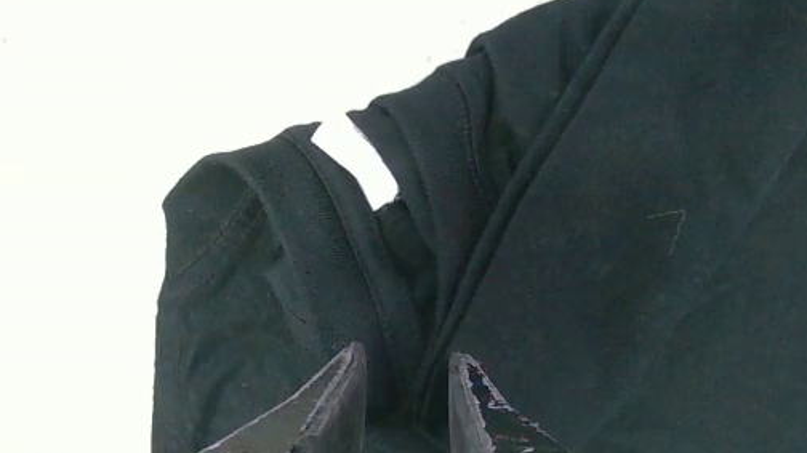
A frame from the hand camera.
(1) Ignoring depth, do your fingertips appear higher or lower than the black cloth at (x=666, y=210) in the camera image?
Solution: Lower.
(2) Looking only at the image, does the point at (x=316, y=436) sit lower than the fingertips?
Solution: Yep.
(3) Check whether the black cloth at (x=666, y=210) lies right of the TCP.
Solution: yep
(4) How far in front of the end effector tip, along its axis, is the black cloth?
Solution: Roughly 5.7 cm.
